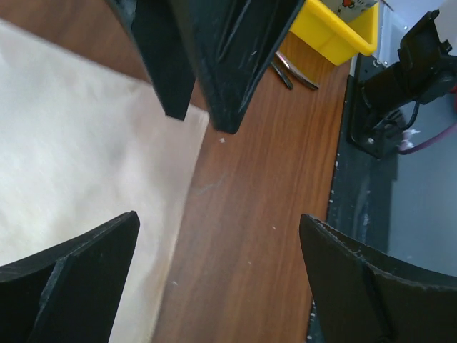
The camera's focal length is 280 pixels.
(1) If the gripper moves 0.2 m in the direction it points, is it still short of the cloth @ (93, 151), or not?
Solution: No.
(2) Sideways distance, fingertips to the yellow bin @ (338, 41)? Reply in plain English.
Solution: 0.166 m right, roughly.
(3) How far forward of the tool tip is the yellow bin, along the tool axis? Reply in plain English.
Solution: The yellow bin is 0.334 m ahead.
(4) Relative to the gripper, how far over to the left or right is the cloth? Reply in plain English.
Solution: Roughly 0.113 m left for the cloth.
